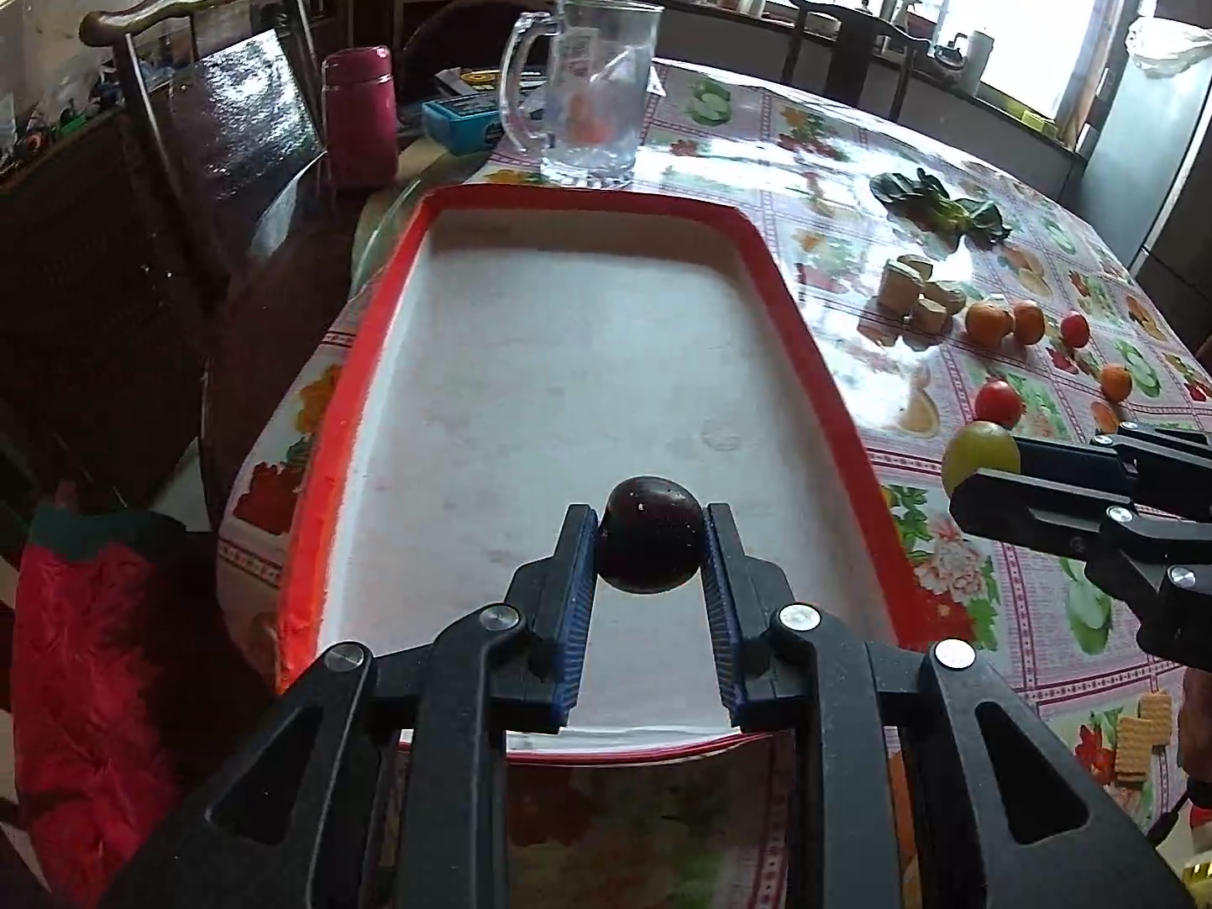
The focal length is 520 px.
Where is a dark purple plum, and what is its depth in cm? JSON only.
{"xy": [649, 534], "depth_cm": 11.0}
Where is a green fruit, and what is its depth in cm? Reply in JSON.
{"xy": [979, 454], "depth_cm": 12.3}
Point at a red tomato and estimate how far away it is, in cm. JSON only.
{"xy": [998, 402], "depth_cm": 24.9}
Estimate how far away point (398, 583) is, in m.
0.156
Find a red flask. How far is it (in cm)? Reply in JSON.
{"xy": [359, 117], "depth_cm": 35.9}
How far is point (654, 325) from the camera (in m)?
0.274
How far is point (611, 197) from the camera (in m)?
0.316
